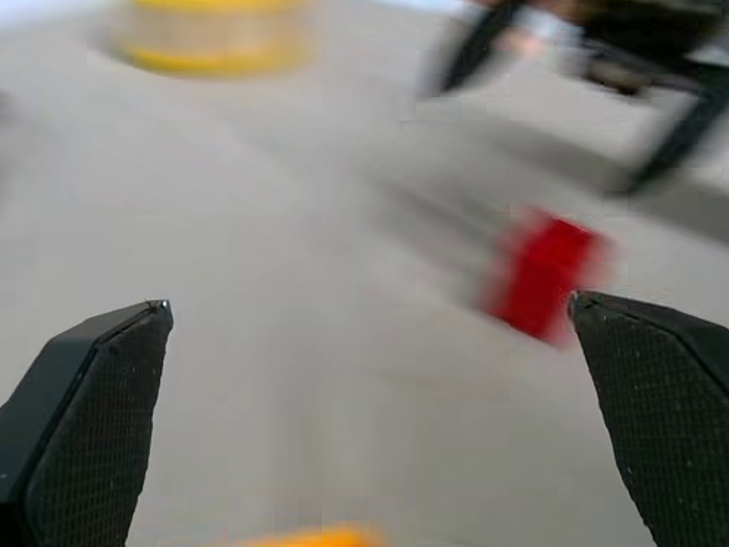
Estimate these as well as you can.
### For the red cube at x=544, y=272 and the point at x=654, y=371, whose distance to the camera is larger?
The red cube at x=544, y=272.

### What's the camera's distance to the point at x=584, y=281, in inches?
9.1 in.

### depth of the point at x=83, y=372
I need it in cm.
6.8 cm.

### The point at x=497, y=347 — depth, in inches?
9.5 in.

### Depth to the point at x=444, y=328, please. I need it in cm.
25.0 cm.

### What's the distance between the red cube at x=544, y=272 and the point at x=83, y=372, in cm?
19.2 cm.

